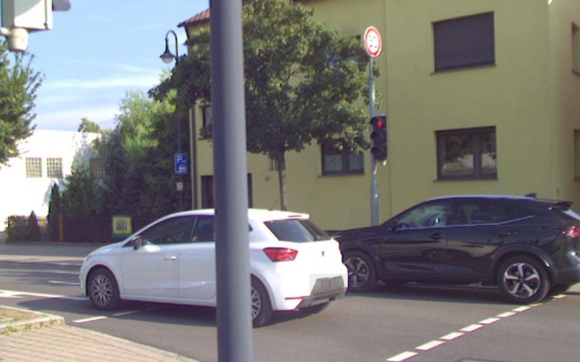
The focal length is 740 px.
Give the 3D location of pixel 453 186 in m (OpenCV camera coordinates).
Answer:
(4.04, 0.16, 19.72)

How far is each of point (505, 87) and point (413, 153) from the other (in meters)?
2.69

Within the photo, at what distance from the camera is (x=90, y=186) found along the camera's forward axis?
3149 cm

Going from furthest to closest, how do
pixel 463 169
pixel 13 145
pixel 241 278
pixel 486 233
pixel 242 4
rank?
pixel 13 145
pixel 463 169
pixel 486 233
pixel 241 278
pixel 242 4

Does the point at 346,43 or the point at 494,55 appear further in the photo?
the point at 494,55

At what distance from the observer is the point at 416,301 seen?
11790mm

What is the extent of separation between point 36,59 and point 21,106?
84.3 inches

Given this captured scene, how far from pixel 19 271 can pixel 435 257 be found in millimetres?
10907

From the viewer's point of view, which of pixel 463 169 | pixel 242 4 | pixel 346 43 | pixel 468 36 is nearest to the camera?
pixel 242 4

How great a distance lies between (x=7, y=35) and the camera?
365 centimetres

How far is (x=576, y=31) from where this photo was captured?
71.3 feet

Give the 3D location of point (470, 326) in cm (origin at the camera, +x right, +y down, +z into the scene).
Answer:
(209, 168, 920)

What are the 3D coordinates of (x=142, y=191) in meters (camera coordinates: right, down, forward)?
(-5.29, 0.35, 26.16)

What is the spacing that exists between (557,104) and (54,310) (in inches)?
529

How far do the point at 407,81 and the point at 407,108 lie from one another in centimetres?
67

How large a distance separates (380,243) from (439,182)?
35.0 ft

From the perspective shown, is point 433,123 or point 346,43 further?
point 433,123

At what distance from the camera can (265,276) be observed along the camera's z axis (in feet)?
29.3

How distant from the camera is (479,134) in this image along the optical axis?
64.4 feet

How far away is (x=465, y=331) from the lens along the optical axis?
881 cm

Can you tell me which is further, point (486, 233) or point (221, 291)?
point (486, 233)

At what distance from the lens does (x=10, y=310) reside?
31.9 ft

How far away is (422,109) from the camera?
2007 centimetres
